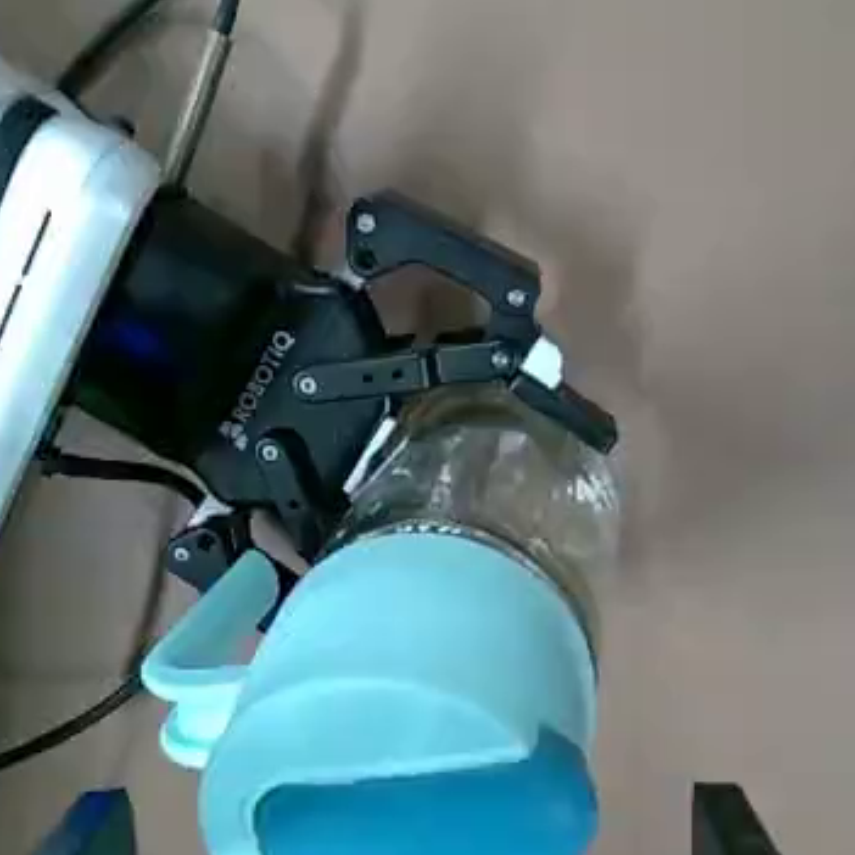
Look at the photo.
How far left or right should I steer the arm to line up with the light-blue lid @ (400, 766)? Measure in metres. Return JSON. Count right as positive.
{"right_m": -0.002}
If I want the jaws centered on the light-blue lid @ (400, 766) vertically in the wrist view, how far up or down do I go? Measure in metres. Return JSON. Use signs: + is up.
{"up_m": 0.011}
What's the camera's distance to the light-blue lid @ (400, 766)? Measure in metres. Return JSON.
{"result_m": 0.141}
